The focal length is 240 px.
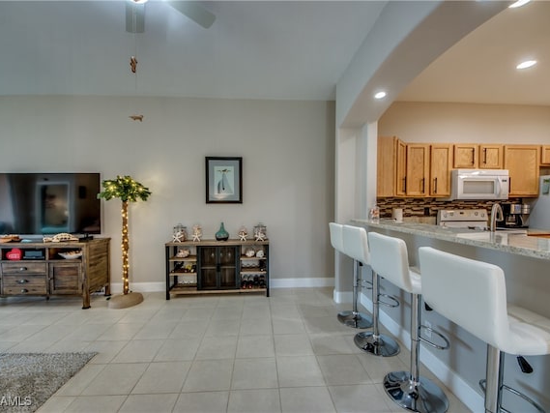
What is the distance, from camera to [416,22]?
1.49 metres

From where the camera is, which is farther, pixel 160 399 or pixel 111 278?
pixel 111 278

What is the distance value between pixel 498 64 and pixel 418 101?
1085 millimetres

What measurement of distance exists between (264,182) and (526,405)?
10.0 ft

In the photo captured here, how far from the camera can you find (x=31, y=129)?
335cm

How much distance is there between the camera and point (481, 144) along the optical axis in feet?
11.6

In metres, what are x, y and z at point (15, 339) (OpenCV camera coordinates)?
(-2.46, 1.26, 2.27)

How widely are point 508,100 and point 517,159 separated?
0.89 meters

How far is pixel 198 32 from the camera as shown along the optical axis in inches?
86.1

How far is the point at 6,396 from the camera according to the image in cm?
160

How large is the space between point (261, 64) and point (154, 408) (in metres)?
3.15

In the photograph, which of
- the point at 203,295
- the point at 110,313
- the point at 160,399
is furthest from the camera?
the point at 203,295

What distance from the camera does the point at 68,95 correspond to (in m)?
3.37

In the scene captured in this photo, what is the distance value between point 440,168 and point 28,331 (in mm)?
5334

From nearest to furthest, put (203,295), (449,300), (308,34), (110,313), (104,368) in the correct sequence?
(449,300), (104,368), (308,34), (110,313), (203,295)

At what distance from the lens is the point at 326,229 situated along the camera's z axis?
3.59 metres

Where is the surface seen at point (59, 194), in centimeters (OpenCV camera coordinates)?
(-288, -15, 320)

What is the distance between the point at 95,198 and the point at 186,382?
108 inches

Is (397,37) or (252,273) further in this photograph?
(252,273)

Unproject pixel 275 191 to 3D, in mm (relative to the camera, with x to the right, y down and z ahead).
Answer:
(1, -229, 3559)

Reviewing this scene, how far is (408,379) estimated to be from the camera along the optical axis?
1.69 metres

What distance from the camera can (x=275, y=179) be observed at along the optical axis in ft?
11.7

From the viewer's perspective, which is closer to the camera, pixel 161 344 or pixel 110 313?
pixel 161 344
